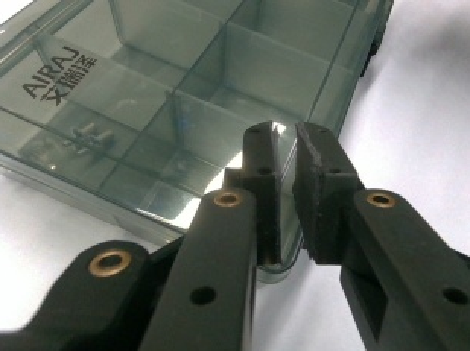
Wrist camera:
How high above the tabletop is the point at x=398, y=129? 0.0 inches
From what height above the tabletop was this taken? 5.6 inches
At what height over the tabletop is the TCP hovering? 2.1 inches
